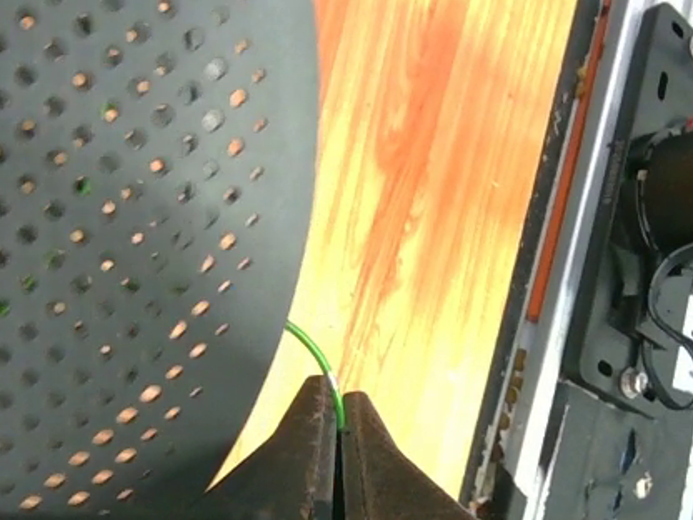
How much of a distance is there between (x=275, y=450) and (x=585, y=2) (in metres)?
0.309

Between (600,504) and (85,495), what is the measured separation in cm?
27.4

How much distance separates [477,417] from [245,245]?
202mm

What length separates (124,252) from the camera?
0.096m

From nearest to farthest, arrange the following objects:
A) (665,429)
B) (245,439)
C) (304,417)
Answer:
(304,417) → (245,439) → (665,429)

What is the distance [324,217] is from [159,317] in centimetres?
15.1

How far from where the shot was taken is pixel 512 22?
0.313 meters

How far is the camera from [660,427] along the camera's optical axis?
1.130 ft

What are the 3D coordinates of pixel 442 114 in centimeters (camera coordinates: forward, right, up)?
(28.5, 3.7, 5.6)

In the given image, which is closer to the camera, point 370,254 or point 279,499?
point 279,499

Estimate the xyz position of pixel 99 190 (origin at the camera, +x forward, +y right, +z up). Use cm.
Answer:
(9.3, -3.2, 0.9)

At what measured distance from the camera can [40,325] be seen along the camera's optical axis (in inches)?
3.70

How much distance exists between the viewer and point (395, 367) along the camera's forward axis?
261mm

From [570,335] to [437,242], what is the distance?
0.085 m

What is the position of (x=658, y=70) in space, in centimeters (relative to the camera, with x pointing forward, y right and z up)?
(36.0, 15.3, 9.2)

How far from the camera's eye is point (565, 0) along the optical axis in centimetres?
33.5

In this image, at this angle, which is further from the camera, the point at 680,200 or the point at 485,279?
the point at 680,200

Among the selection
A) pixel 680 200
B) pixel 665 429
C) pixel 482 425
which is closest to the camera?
pixel 482 425

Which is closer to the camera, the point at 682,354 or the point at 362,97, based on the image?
the point at 362,97

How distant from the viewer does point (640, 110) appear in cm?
34.8

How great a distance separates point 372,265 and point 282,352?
4.8 centimetres

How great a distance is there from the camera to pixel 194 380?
0.105 meters

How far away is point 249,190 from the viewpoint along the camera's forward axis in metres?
0.100
